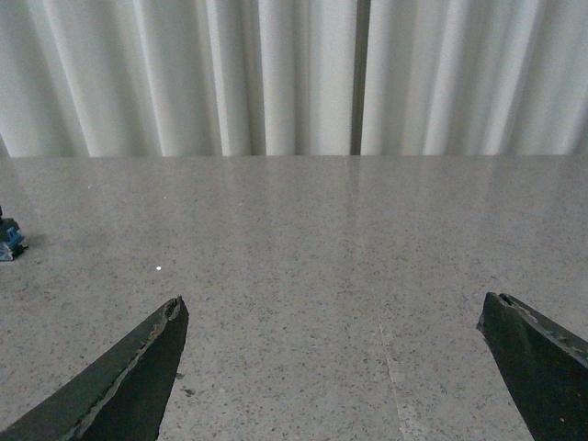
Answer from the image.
Say the depth of the surface at (466, 213). A rough figure will do.
Answer:
49 centimeters
The surface at (568, 149): how much farther than the surface at (151, 414)? A rough figure will do.
Answer:
61 centimeters
Please report how much more distance separates the camera from the surface at (376, 152) than from the surface at (237, 259). A rough figure will do.
Answer:
31 centimeters
